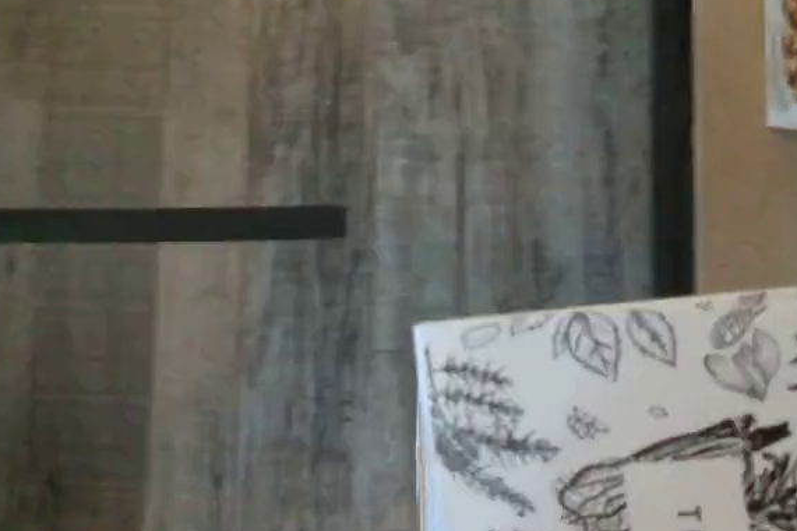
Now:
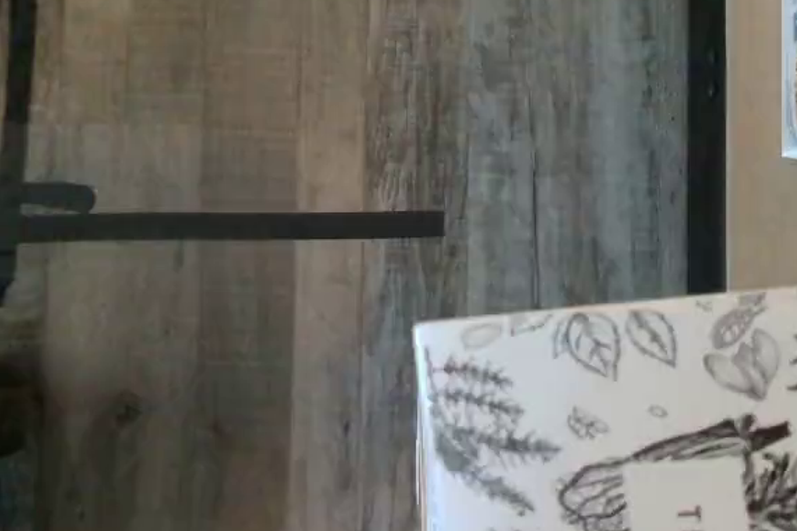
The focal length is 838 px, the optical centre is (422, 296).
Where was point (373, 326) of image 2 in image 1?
[255, 351]
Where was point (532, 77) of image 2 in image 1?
[458, 40]
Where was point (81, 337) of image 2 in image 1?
out of view
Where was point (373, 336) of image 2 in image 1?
[255, 363]
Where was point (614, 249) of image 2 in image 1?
[562, 253]
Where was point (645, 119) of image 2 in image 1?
[599, 91]
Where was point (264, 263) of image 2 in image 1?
[118, 272]
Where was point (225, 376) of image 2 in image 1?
[64, 416]
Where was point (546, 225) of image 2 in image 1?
[475, 223]
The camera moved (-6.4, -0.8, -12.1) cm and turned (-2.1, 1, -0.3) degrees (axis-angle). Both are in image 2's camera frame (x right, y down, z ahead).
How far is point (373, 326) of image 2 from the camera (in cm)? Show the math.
In image 1: (255, 351)
Lens distortion: small
Corrected for the turn = (255, 351) rotated by (2.1, -1, 0.3) degrees = (240, 319)
Parallax in x = 240 - 373 = -133 px
Pixels from centre = 240 - 422 = -182 px
Depth = (focal length * move right - pixels from centre * move ahead) / parallax = (838 * (-6.4) - (-182) * (-12.1)) / (-133) = (-5363.2 - 2202.2) / (-133) = -7565.4 / (-133) = 56.9 cm
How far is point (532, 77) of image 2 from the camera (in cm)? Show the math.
In image 1: (458, 40)
Lens distortion: small
Corrected for the turn = (458, 40) rotated by (2.1, -1, 0.3) degrees = (445, 6)
Parallax in x = 445 - 532 = -87 px
Pixels from centre = 445 - 422 = 23 px
Depth = (focal length * move right - pixels from centre * move ahead) / parallax = (838 * (-6.4) - 23 * (-12.1)) / (-87) = (-5363.2 - (-278.3)) / (-87) = -5084.9 / (-87) = 58.4 cm
